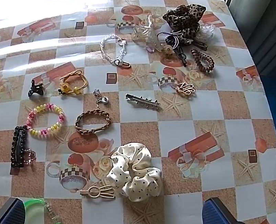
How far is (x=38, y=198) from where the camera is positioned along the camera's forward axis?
293 millimetres

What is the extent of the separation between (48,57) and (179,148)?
325 millimetres

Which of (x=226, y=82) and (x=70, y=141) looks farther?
(x=226, y=82)

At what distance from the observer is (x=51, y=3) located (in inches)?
19.24

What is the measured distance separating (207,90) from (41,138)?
0.32 meters

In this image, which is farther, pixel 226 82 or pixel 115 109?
pixel 226 82

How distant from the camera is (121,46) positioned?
43.5 centimetres

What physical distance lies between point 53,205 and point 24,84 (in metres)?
0.25

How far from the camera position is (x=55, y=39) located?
43.9 cm

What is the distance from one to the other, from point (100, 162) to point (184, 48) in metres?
0.30

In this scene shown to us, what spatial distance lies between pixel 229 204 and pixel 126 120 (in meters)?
0.23

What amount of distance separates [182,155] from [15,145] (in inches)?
11.51

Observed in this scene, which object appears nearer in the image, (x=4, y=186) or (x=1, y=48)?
(x=4, y=186)

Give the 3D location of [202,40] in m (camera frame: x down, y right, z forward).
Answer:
(-0.167, 0.151, 0.453)

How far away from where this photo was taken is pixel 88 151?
13.17 inches

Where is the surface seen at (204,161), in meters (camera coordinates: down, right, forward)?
(0.081, 0.115, 0.339)

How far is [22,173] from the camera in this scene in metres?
0.31

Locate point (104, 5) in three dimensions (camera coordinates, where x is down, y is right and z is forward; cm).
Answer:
(-27.5, -7.7, 48.4)

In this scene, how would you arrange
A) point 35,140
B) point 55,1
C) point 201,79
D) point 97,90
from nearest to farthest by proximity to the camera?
point 35,140 → point 97,90 → point 201,79 → point 55,1

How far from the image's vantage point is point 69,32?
0.45 meters

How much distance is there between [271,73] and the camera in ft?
2.09

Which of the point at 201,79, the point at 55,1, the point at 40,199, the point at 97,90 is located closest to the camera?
the point at 40,199

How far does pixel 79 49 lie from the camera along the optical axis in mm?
427
